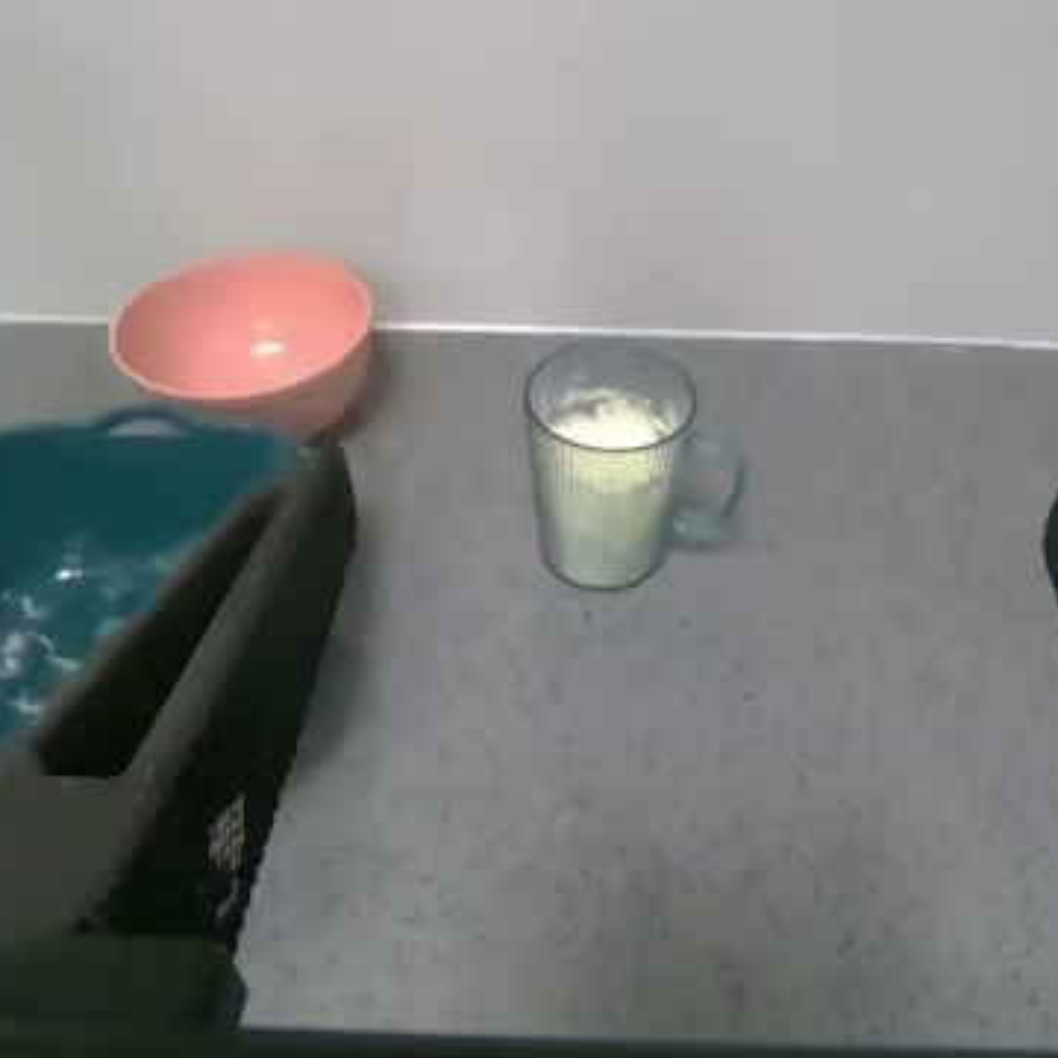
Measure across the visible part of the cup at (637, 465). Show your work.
Actual size: about 12.1 cm
Edge pixels: (625, 343), (649, 571)
Size in the image = sqrt((649 - 625)^2 + (571 - 343)^2) = 229 px
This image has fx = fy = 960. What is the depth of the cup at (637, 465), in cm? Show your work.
Distance = focal length * actual size / size in the image = 960 * 12.1 / 229 = 50.7 cm
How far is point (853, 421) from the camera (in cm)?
63.6
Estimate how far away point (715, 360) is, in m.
0.676
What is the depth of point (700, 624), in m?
0.512
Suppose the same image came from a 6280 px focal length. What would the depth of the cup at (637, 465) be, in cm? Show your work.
Distance = focal length * actual size / size in the image = 6280 * 12.1 / 229 = 331.8 cm
